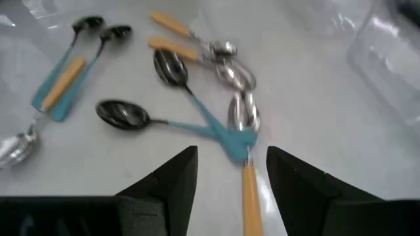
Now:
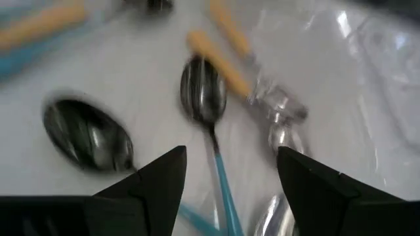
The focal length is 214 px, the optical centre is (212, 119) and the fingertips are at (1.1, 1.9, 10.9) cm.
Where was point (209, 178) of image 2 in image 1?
[193, 109]
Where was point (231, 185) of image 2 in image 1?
[208, 107]
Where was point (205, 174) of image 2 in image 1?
[190, 109]
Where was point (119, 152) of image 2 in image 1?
[140, 115]
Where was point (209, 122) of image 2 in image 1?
[182, 83]
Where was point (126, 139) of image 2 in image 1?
[140, 108]
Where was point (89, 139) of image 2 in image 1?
[121, 114]
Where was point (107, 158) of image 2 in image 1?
[136, 119]
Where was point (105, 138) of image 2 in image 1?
[129, 111]
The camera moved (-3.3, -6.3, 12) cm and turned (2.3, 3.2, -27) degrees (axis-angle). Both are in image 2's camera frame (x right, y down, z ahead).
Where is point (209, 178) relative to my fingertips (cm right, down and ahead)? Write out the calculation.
Match in image 1: (193, 109)
Lens distortion: small
Corrected for the turn = (193, 109) rotated by (-2.3, -3.2, 27) degrees = (186, 107)
Disparity in y = 107 - 178 = -71 px
Pixels from centre = 107 - 119 = -12 px
Depth = (focal length * move down - pixels from centre * move ahead) / disparity = (214 * (-6.3) - (-12) * 12) / (-71) = (-1348.2 - (-144)) / (-71) = -1204.2 / (-71) = 17.0 cm
Right of the camera = (x - centre x) * depth / focal length = (209 - 212) * 17.0 / 214 = -0.2 cm
Down from the camera = (y - centre y) * depth / focal length = (178 - 119) * 17.0 / 214 = 4.7 cm
Offset = (right, down, depth) - fingertips = (-0.2, 4.7, 17.0) - (1.1, 1.9, 10.9) = (-1.3, 2.8, 6.1) cm
Between the fingers? no
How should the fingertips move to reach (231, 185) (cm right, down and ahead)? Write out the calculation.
Match in image 1: (208, 107)
Lens distortion: small
Corrected for the turn = (208, 107) rotated by (-2.3, -3.2, 27) degrees = (200, 112)
Disparity in y = 112 - 185 = -73 px
Pixels from centre = 112 - 119 = -7 px
Depth = (focal length * move down - pixels from centre * move ahead) / disparity = (214 * (-6.3) - (-7) * 12) / (-73) = (-1348.2 - (-84)) / (-73) = -1264.2 / (-73) = 17.3 cm
Right of the camera = (x - centre x) * depth / focal length = (231 - 212) * 17.3 / 214 = 1.5 cm
Down from the camera = (y - centre y) * depth / focal length = (185 - 119) * 17.3 / 214 = 5.3 cm
Offset = (right, down, depth) - fingertips = (1.5, 5.3, 17.3) - (1.1, 1.9, 10.9) = (0.4, 3.4, 6.4) cm
Between the fingers? no
